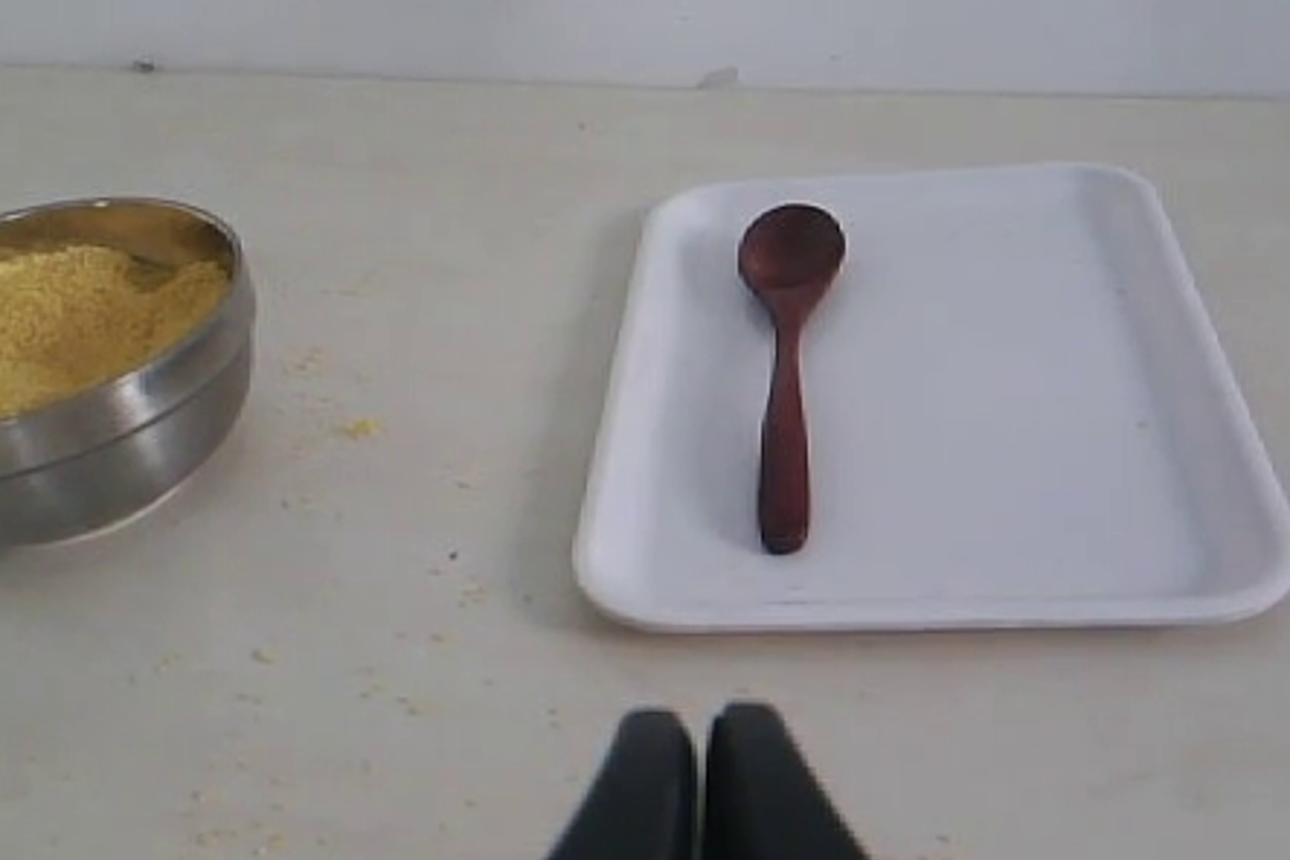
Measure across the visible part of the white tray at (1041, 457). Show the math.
True size ≈ 19.6 cm
Edge pixels: (608, 405), (1238, 392)
Size in the image = sqrt((1238 - 608)^2 + (405 - 392)^2) = 630 px
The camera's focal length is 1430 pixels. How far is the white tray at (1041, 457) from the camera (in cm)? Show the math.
Depth = focal length * true size / size in the image = 1430 * 19.6 / 630 = 44.5 cm
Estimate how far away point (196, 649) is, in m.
0.401
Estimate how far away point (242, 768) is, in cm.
36.3
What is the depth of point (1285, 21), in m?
0.608
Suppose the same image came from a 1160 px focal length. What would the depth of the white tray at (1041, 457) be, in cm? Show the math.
Depth = focal length * true size / size in the image = 1160 * 19.6 / 630 = 36.1 cm
